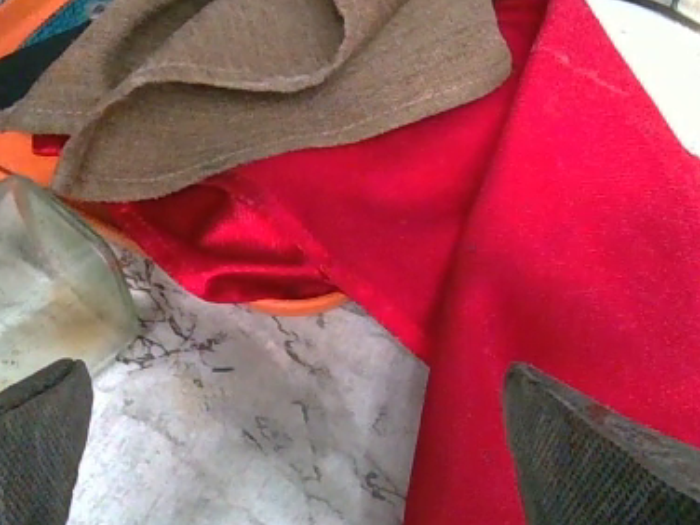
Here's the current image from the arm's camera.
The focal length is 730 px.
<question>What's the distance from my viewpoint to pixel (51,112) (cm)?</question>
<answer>~24.0 cm</answer>
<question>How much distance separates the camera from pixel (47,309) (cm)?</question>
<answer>~24.7 cm</answer>
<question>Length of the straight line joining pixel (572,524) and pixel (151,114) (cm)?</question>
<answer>~19.4 cm</answer>
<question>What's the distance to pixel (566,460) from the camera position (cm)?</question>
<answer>~11.5 cm</answer>
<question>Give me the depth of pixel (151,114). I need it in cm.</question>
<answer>~25.0 cm</answer>
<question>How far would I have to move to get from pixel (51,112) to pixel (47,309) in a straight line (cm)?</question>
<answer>~6.7 cm</answer>
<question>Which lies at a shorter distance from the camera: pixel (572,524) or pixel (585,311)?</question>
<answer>pixel (572,524)</answer>
